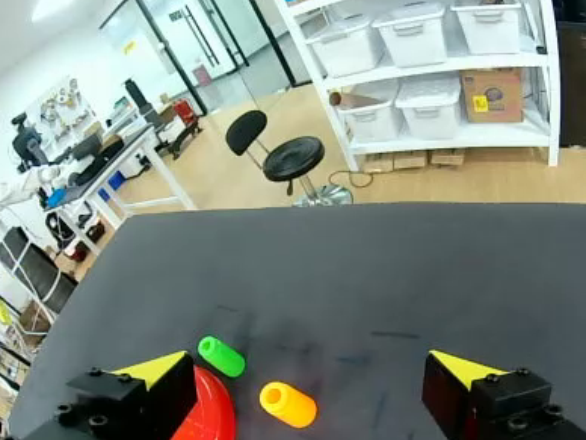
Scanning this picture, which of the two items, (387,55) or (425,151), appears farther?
(425,151)

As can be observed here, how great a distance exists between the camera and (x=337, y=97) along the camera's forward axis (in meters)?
1.514

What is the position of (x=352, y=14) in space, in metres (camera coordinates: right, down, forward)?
(0.296, -1.132, 1.463)

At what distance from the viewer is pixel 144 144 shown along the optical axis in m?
1.874

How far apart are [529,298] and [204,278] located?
1.382ft

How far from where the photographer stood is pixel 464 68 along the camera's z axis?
108.0 centimetres

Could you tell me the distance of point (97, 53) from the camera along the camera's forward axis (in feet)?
11.769

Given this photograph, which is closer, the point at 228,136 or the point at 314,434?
the point at 314,434

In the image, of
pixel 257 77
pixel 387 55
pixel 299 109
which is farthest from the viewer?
pixel 257 77

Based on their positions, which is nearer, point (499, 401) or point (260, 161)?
point (499, 401)

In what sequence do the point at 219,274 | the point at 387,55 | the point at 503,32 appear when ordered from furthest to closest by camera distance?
the point at 387,55, the point at 503,32, the point at 219,274

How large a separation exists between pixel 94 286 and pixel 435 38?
1388mm

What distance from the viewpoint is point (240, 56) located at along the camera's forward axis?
3.563m

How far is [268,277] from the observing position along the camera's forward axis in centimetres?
40.6

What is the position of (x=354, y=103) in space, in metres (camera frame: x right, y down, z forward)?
(0.299, -0.595, 1.528)

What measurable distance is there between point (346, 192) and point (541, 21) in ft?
4.626

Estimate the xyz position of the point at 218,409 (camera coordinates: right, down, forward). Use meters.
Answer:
(-0.079, 0.186, 0.273)

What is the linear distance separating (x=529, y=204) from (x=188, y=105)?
13.518 ft

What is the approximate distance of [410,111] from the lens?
4.408ft

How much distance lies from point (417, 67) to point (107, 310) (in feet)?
4.437

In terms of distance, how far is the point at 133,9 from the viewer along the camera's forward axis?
126.28 inches

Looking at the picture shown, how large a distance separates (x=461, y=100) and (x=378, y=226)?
4.505 feet

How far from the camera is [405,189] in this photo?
4.976 feet
